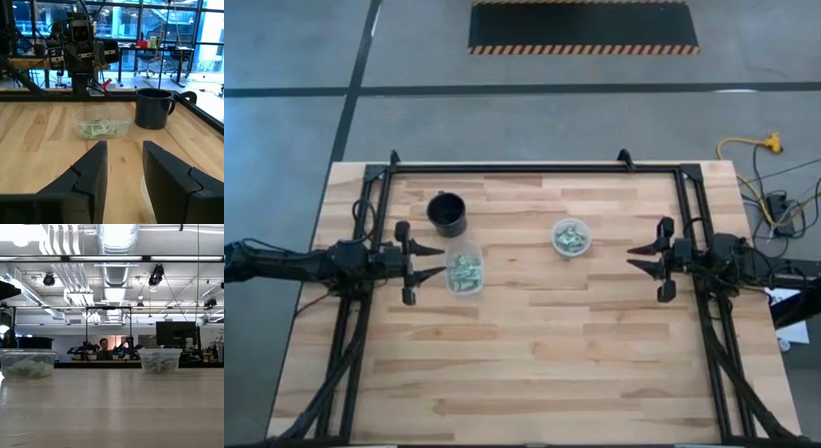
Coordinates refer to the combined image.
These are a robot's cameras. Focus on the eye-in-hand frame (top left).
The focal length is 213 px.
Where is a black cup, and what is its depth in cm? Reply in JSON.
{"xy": [153, 107], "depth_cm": 53.1}
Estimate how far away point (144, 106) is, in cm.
53.9
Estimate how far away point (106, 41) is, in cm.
55.4
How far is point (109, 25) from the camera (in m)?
4.020
